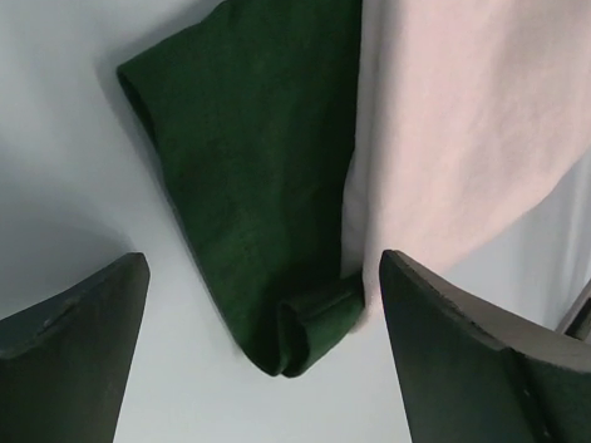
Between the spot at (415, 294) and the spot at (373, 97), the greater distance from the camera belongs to the spot at (373, 97).
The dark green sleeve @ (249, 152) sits 163 mm from the camera.
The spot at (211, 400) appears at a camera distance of 198 mm.
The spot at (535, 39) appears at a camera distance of 208 mm.
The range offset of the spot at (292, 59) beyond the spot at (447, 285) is 40 mm.
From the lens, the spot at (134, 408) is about 170 mm away.
